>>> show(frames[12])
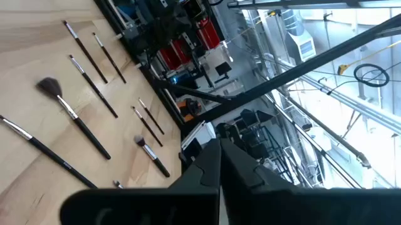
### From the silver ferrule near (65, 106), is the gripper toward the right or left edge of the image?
right

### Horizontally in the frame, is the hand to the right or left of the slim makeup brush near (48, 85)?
right

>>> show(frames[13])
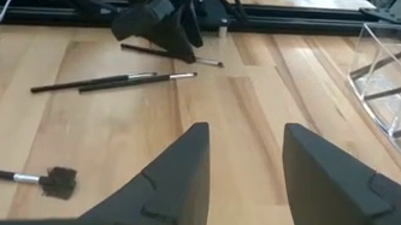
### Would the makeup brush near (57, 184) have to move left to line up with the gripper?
No

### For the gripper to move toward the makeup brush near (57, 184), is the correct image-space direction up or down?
down

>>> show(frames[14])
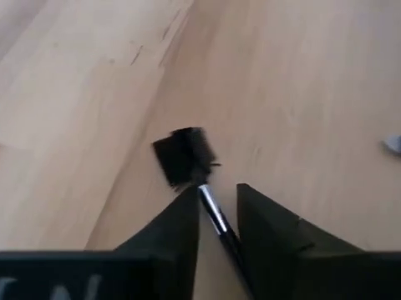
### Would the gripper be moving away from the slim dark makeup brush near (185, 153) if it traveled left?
No

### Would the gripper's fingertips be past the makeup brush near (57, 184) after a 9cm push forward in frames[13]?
No

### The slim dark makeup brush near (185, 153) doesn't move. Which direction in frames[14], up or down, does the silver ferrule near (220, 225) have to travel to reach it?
up

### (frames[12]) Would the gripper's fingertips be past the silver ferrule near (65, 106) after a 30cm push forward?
Yes

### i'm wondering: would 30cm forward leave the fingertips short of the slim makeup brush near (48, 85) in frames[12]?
No

